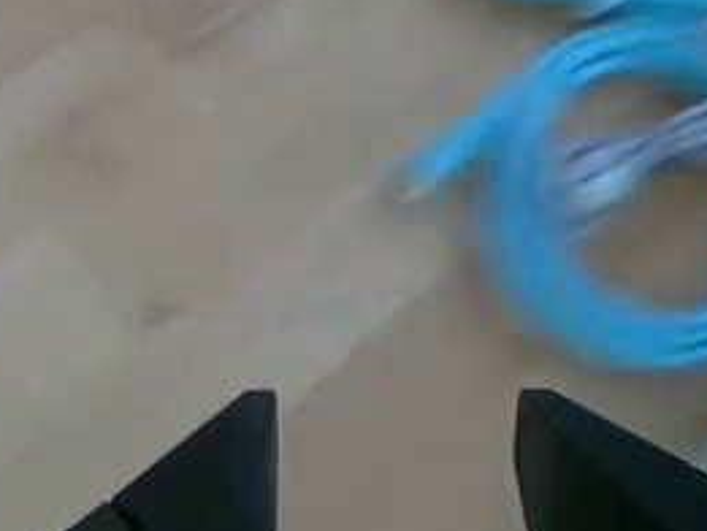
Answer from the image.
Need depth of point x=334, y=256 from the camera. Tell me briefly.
30.4 cm from the camera.
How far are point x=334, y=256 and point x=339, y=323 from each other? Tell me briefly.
About 2.3 cm apart.
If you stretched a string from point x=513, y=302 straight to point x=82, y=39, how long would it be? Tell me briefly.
Straight line: 17.5 cm.
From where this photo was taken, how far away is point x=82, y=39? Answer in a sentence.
I'd say 28.8 cm.
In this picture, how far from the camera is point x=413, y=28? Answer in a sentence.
I'd estimate 32.6 cm.
